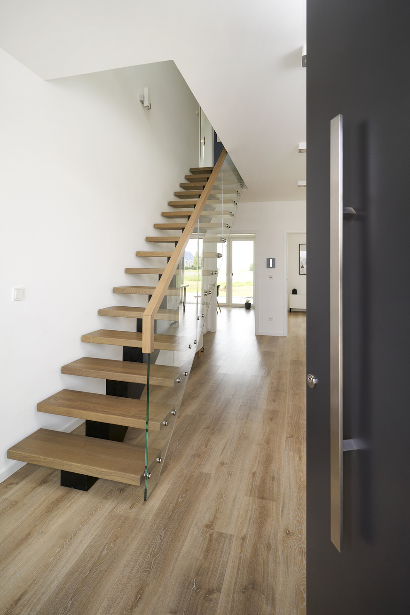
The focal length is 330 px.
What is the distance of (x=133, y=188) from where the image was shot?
12.7ft

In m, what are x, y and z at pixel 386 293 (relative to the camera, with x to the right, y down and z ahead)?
(0.34, -0.03, 0.62)

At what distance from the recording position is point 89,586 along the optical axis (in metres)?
1.41

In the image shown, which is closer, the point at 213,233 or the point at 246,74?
the point at 246,74

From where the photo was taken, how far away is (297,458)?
94.3 inches

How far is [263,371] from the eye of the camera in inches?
175

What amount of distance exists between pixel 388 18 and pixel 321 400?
2.77 feet

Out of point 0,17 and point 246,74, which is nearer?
point 0,17

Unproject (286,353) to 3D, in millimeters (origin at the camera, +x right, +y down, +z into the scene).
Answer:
(1317, 744, 5387)

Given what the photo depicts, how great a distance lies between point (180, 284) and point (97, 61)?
64.5 inches

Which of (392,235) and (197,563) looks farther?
(197,563)

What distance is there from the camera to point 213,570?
1493 millimetres

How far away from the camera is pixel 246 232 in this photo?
6855 millimetres

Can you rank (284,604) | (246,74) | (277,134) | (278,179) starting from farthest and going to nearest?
(278,179), (277,134), (246,74), (284,604)

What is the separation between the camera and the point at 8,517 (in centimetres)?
182

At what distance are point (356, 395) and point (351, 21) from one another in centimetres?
83

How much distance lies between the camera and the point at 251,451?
248 centimetres

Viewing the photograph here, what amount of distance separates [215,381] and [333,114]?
3.52 metres

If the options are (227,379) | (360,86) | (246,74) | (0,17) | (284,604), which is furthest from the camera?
(227,379)

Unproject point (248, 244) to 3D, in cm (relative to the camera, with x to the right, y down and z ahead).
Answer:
(145, -212, 1123)

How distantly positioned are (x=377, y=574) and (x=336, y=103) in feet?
3.40

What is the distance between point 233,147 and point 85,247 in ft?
6.75

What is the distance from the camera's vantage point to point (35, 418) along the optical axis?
247 cm
